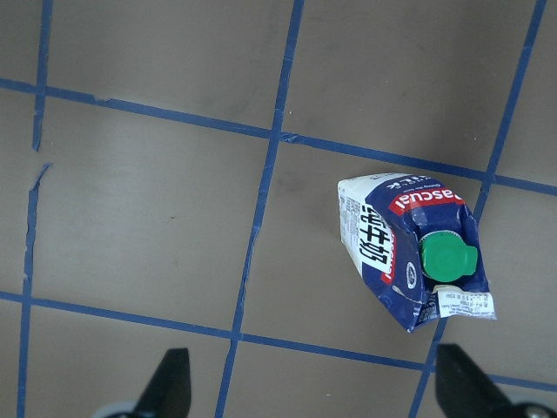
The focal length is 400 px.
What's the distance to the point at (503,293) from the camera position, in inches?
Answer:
18.5
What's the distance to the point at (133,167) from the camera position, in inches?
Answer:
17.0
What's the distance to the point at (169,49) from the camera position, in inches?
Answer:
16.0
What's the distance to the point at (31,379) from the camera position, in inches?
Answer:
19.2
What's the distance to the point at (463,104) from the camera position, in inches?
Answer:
16.6
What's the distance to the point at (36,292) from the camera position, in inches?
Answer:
18.2
